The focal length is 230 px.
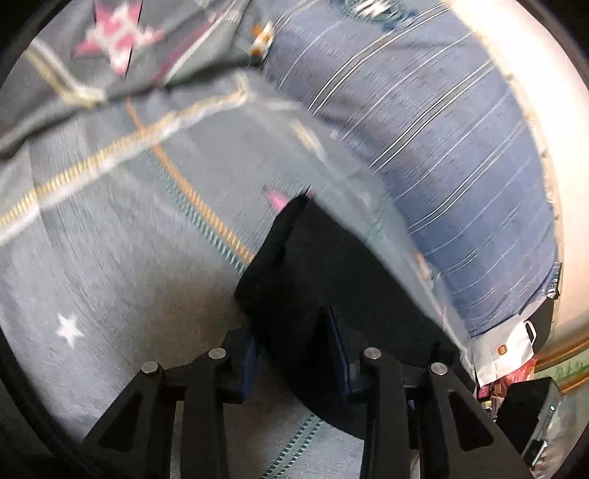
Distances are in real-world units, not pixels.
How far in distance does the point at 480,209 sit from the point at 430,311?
29.2cm

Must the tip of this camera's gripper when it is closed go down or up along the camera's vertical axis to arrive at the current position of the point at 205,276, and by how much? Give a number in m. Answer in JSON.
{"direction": "up", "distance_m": 0.024}

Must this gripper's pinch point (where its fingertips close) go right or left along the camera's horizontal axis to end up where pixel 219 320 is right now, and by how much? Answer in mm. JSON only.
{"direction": "left", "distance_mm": 35}

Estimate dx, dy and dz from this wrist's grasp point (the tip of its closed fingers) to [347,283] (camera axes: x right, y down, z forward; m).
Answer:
(0.038, -0.013, 0.024)

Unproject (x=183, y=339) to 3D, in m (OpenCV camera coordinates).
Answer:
(-0.048, 0.038, 0.085)

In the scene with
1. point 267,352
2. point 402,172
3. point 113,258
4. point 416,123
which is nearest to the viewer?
point 113,258

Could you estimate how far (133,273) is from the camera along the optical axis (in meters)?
0.08

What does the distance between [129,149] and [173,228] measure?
64 mm

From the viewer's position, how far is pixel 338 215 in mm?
200

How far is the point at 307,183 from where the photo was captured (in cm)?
18.9

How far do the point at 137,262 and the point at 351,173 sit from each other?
25.4 centimetres

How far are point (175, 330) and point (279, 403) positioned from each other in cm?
6.5

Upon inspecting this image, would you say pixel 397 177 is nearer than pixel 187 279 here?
No

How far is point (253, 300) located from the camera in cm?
11.3

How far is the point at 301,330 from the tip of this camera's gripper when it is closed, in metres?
0.02

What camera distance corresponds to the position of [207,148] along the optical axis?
13.6 cm

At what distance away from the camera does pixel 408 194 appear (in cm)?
39.9

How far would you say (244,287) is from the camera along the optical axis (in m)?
0.11

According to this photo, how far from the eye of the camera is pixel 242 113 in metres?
0.18

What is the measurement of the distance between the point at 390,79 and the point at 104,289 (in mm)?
468

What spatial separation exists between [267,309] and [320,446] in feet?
0.31

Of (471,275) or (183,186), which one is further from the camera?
(471,275)

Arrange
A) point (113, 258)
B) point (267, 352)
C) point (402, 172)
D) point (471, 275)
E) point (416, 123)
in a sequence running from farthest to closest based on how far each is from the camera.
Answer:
1. point (471, 275)
2. point (402, 172)
3. point (416, 123)
4. point (267, 352)
5. point (113, 258)

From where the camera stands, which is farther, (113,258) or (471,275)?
(471,275)

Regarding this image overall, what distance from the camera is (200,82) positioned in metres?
0.17

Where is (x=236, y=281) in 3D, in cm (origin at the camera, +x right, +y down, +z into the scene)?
(-2.9, 1.5, 11.3)

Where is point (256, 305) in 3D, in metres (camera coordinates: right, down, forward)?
(-0.019, 0.027, 0.113)
